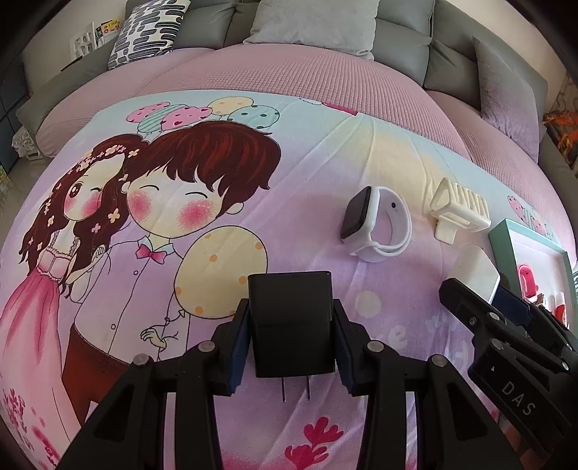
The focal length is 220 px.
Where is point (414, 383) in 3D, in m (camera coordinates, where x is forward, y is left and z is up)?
(0.062, -0.047, -0.050)

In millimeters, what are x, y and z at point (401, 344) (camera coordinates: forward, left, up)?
(124, -75, -63)

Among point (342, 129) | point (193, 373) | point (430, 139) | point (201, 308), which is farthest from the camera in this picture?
point (430, 139)

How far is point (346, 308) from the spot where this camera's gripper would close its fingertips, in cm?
3.7

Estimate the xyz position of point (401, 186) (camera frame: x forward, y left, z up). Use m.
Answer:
(0.184, -0.106, 0.059)

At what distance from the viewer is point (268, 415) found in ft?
0.324

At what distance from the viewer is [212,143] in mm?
185

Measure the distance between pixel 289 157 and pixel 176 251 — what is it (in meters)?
0.122

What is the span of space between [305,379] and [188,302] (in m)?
0.084

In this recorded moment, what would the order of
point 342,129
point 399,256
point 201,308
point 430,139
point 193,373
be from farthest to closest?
1. point 430,139
2. point 342,129
3. point 399,256
4. point 201,308
5. point 193,373

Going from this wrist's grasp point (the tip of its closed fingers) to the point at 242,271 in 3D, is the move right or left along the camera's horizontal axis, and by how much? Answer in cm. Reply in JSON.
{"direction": "left", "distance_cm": 2.9}

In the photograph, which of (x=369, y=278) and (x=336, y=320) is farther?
(x=369, y=278)

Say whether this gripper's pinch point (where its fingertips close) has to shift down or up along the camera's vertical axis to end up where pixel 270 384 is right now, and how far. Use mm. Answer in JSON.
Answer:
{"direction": "down", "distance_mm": 41}

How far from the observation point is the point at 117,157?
6.70 inches

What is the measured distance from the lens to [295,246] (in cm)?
14.8

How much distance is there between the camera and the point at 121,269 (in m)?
0.129

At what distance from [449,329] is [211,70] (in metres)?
0.550

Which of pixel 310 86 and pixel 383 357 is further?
pixel 310 86

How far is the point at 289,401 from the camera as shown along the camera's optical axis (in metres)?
0.104

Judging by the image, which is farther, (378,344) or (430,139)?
(430,139)

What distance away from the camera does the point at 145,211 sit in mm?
150

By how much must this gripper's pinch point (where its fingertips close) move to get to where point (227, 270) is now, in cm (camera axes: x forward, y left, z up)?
(0.7, 3.8, 2.1)

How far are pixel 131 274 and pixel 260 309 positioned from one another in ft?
0.339

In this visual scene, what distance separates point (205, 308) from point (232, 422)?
0.234ft

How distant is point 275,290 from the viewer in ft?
0.333

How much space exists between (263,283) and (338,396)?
0.082 metres

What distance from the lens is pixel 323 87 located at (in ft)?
0.968
